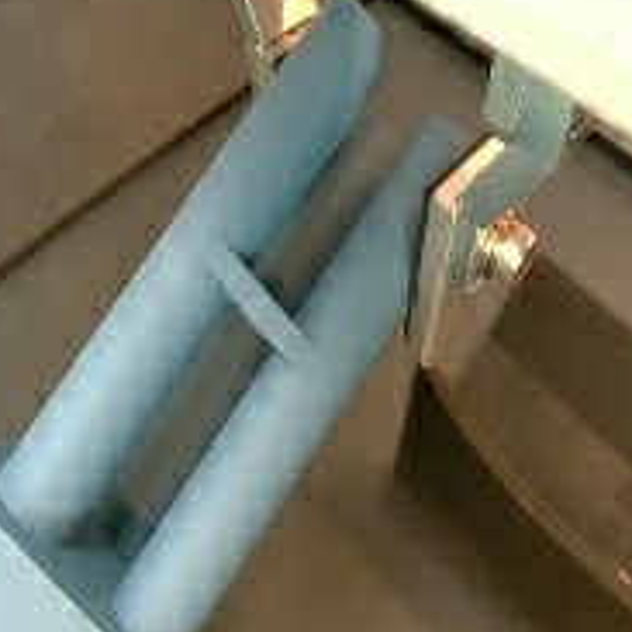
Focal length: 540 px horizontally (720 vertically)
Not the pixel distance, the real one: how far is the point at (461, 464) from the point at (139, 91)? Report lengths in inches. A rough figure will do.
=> The distance from the point at (461, 464) to the point at (139, 91) is 10 inches.
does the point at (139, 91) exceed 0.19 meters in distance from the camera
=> yes
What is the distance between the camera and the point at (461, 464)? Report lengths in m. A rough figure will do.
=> The estimated depth of the point at (461, 464) from the camera is 0.21 meters.
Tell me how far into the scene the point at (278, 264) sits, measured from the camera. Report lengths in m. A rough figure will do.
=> From where the picture was taken, the point at (278, 264) is about 0.14 meters away.
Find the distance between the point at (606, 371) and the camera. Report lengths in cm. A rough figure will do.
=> The depth of the point at (606, 371) is 25 centimeters.
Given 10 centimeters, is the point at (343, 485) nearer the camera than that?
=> no
